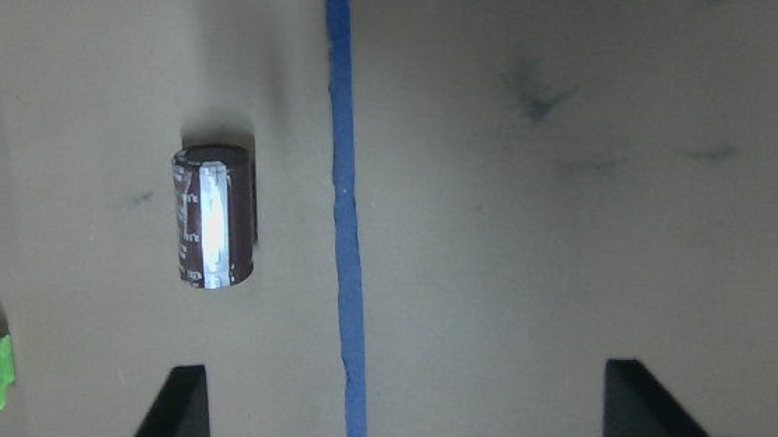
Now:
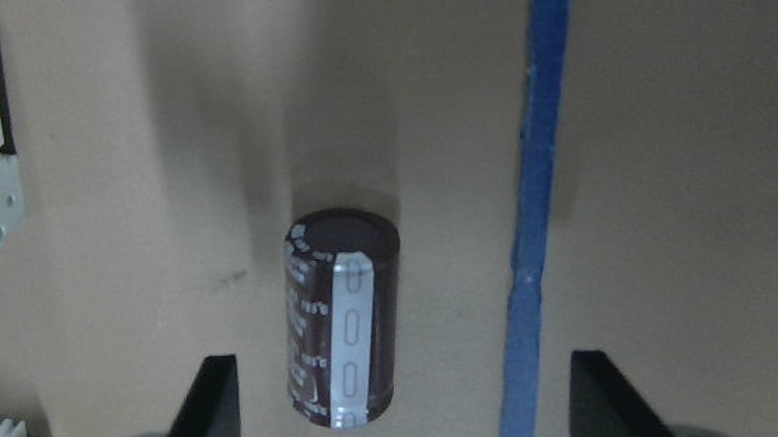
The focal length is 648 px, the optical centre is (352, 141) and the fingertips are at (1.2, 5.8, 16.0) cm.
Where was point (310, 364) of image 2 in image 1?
[188, 240]
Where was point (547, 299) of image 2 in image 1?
[359, 206]
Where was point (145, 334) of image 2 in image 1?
[80, 245]
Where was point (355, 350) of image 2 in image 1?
[218, 228]
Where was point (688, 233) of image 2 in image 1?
[446, 152]
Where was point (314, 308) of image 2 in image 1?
[189, 198]
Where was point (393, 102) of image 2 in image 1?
[245, 69]
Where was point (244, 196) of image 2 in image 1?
[149, 138]
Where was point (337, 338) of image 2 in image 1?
[205, 219]
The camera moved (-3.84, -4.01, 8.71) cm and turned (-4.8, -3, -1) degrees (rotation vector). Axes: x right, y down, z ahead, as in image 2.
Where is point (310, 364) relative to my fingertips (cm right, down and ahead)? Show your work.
Same point in image 1: (188, 240)
Lens distortion: small
Without the rotation = (188, 240) rotated by (4.8, 3, 1) degrees = (224, 182)
Parallax in y = 182 - 364 = -182 px
Pixels from centre = 182 - 141 = 41 px
Depth = (focal length · move down - pixels from centre · move ahead) / parallax = (648 · (-4.01) - 41 · 8.71) / (-182) = (-2598.48 - 357.11) / (-182) = -2955.59 / (-182) = 16.2 cm
Right of the camera = (x - centre x) · depth / focal length = (310 - 352) · 16.2 / 648 = -1.1 cm
Down from the camera = (y - centre y) · depth / focal length = (364 - 141) · 16.2 / 648 = 5.6 cm
Offset = (right, down, depth) - fingertips = (-1.1, 5.6, 16.2) - (1.2, 5.8, 16.0) = (-2.3, -0.2, 0.2) cm
Would the fingertips close on that exact spot? maybe
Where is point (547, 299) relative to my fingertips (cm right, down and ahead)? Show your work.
Same point in image 1: (359, 206)
Lens distortion: small
Without the rotation = (359, 206) rotated by (4.8, 3, 1) degrees = (392, 152)
Parallax in x = 392 - 547 = -155 px
Pixels from centre = 392 - 352 = 40 px
Depth = (focal length · move right - pixels from centre · move ahead) / parallax = (648 · (-3.84) - 40 · 8.71) / (-155) = (-2488.32 - 348.4) / (-155) = -2836.72 / (-155) = 18.3 cm
Right of the camera = (x - centre x) · depth / focal length = (547 - 352) · 18.3 / 648 = 5.5 cm
Down from the camera = (y - centre y) · depth / focal length = (299 - 141) · 18.3 / 648 = 4.5 cm
Offset = (right, down, depth) - fingertips = (5.5, 4.5, 18.3) - (1.2, 5.8, 16.0) = (4.3, -1.3, 2.3) cm
Would the fingertips close on that exact spot? no
